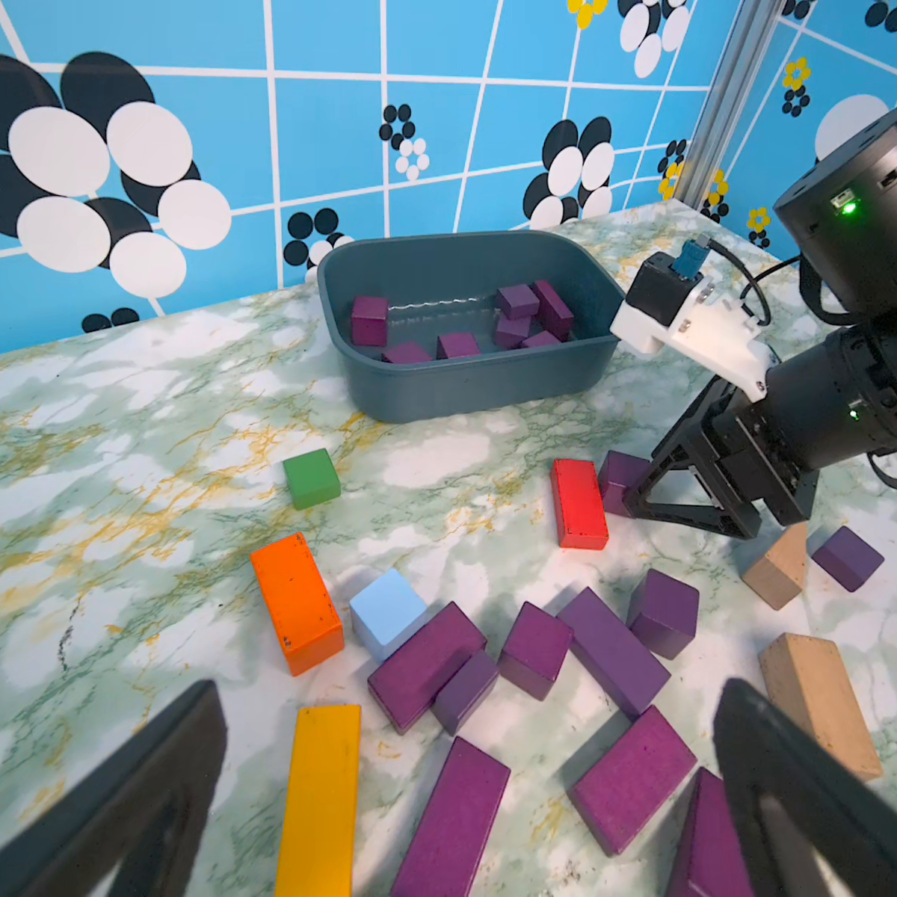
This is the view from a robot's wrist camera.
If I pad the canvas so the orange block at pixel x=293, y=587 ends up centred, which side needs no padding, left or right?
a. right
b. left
a

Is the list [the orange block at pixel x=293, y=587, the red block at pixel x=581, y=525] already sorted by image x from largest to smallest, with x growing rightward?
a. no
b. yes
a

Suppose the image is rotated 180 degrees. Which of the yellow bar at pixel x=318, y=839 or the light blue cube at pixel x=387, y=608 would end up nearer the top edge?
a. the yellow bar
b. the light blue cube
a

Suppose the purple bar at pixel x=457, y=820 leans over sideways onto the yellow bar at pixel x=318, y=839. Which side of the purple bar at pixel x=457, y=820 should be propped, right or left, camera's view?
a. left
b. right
a

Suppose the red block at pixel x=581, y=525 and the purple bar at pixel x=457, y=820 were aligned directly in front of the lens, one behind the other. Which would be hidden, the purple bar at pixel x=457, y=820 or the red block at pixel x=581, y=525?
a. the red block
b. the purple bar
a

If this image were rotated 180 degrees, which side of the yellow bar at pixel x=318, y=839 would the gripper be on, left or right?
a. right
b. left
b

